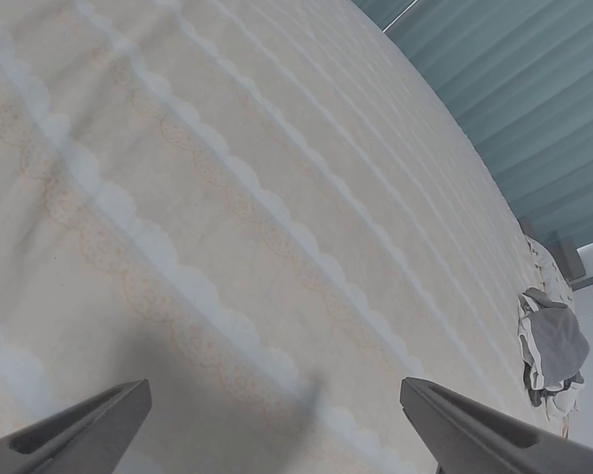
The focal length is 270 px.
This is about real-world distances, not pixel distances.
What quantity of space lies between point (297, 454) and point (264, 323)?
0.071m

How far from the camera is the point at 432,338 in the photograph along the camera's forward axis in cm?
23.2

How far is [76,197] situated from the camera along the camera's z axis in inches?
3.92

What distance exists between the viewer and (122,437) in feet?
0.207

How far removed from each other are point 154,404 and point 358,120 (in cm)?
33.4

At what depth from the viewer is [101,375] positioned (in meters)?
0.080

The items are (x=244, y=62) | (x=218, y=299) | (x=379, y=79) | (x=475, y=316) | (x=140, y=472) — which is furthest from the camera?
(x=379, y=79)

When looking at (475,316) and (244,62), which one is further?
(475,316)

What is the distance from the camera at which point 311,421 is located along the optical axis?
12.7 cm

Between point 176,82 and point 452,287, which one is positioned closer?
point 176,82

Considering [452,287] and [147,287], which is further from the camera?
[452,287]

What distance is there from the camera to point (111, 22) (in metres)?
0.146

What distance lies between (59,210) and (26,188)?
0.020m

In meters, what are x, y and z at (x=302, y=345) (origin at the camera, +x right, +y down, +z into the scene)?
(0.004, 0.059, 0.143)

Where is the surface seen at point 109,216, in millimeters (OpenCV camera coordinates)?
(-84, -10, 106)

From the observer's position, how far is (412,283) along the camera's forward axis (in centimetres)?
24.1

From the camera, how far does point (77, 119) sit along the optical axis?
112 mm

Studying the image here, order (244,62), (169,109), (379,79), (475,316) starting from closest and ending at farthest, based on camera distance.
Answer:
(169,109) → (244,62) → (475,316) → (379,79)

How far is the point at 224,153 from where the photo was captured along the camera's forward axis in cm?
16.4

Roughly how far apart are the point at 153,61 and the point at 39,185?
123mm

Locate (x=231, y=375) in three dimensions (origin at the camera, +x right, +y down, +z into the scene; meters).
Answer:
(-0.029, 0.063, 0.113)

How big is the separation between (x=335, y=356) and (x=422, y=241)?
18.9cm

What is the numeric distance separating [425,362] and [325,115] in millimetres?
251
